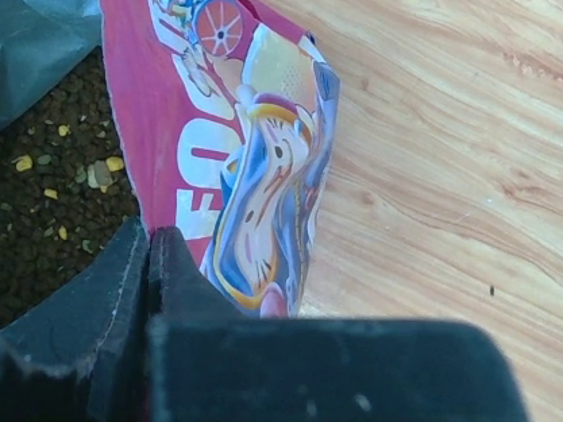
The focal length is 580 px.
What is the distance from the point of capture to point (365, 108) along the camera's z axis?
43.5 centimetres

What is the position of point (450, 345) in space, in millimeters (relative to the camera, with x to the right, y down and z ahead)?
(9, 8, 36)

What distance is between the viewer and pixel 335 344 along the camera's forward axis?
35 mm

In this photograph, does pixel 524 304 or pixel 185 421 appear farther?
pixel 524 304

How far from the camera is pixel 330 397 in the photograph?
1.30 inches

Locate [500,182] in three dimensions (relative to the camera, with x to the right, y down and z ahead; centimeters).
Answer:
(15.0, -2.1, 44.0)

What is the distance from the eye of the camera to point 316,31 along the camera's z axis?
0.431 m

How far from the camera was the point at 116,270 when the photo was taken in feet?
0.345

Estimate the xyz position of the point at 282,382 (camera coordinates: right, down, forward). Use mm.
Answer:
(0, 9, 33)

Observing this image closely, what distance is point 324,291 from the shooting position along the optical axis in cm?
44.0

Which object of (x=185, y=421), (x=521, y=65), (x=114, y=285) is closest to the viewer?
(x=185, y=421)

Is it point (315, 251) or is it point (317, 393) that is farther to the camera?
point (315, 251)

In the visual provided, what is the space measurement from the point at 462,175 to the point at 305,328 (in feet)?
1.392

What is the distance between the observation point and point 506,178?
440 millimetres

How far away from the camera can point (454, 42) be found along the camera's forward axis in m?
0.434

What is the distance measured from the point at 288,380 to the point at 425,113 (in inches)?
16.66

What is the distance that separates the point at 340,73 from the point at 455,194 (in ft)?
0.389

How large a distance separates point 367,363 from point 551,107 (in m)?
0.450

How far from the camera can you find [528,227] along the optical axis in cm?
44.2

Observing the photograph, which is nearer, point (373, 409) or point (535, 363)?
point (373, 409)

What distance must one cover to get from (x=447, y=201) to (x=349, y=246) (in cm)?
7.6

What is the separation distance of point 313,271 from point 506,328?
0.137 metres

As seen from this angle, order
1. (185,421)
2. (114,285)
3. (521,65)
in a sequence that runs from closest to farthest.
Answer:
(185,421) → (114,285) → (521,65)
